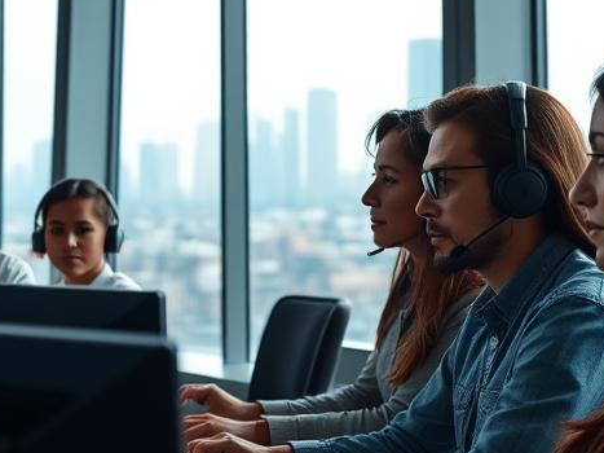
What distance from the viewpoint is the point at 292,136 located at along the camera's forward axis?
17.6 ft

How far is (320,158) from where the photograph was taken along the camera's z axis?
5245mm

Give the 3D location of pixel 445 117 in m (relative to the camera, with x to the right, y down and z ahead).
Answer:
(0.22, -0.17, 2.16)

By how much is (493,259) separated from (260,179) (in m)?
3.51

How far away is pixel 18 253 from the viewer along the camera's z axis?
22.8ft

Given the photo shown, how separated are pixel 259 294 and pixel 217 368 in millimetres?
336

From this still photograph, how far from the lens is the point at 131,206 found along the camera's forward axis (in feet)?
20.4

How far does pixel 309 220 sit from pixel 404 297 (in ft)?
8.59

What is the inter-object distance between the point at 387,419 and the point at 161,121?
3.61m

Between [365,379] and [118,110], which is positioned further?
[118,110]

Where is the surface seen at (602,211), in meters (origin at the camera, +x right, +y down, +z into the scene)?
(0.31, -0.02, 1.48)

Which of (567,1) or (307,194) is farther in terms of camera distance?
(307,194)

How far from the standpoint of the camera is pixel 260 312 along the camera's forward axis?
560 cm

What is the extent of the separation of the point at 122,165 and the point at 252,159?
892mm

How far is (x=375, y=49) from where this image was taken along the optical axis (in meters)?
4.98

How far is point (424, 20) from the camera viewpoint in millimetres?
4803

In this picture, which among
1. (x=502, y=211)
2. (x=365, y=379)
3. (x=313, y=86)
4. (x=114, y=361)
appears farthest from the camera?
(x=313, y=86)

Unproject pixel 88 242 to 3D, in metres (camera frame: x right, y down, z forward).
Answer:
(-0.54, 0.04, 3.56)

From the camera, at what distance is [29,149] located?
6.89m

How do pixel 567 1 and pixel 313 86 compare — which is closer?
pixel 567 1

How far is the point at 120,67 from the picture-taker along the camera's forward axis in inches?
247

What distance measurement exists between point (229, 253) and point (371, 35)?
1139mm

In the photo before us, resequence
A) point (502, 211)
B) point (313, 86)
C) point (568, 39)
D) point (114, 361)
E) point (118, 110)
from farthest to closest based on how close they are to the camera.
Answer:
point (118, 110) → point (313, 86) → point (568, 39) → point (502, 211) → point (114, 361)
